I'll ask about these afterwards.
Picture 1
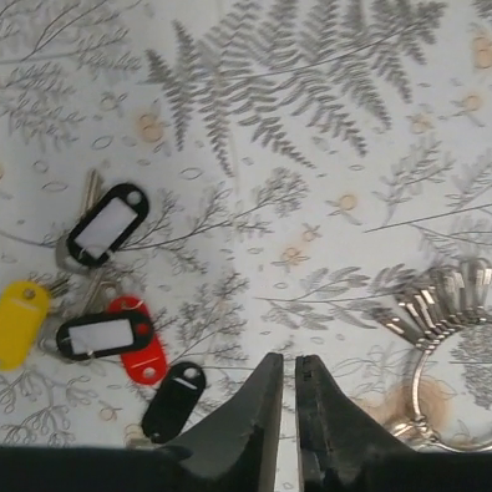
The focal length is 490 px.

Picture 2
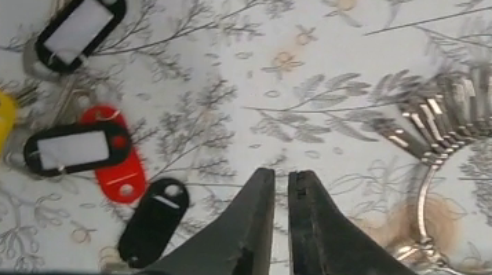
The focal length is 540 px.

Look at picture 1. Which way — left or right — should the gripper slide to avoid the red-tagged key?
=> right
